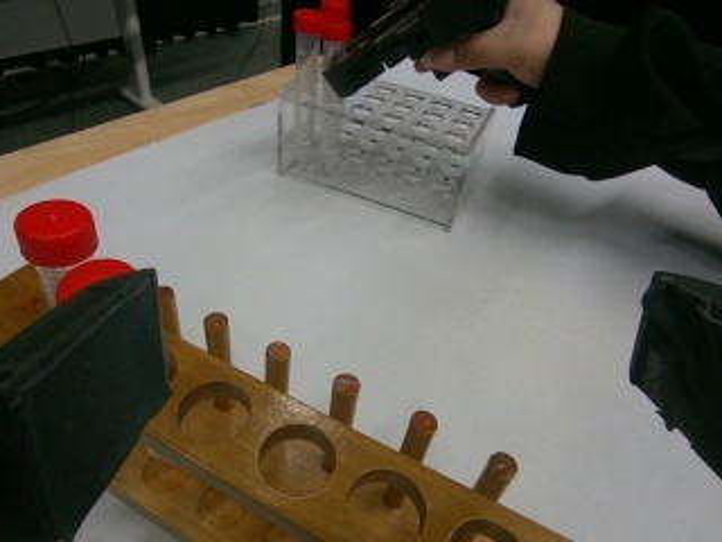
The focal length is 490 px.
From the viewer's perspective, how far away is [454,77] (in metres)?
0.636

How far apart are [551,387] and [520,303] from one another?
0.067 m

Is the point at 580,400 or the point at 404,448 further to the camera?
the point at 580,400

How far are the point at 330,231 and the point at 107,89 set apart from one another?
1877 mm

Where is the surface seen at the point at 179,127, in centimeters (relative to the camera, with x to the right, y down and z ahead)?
(-18.7, -14.8, 50.1)

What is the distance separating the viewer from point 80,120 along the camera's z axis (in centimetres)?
165.8

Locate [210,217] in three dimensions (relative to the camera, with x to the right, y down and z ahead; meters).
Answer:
(-0.112, -0.040, 0.364)

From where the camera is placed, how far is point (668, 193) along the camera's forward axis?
46.6 cm

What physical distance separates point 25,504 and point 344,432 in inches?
4.16

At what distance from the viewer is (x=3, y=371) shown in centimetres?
5.4

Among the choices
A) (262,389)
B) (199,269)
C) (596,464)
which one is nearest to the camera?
(262,389)

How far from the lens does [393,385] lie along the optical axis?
0.892 ft

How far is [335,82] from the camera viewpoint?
1.137ft

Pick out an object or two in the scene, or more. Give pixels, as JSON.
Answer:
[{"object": "wooden rack", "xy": [326, 450]}, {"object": "clear rack", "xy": [386, 145]}]

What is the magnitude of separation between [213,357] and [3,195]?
335 millimetres

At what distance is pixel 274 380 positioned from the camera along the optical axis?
0.634 ft

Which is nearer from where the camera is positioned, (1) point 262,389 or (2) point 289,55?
(1) point 262,389

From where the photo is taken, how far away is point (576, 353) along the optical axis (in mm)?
304
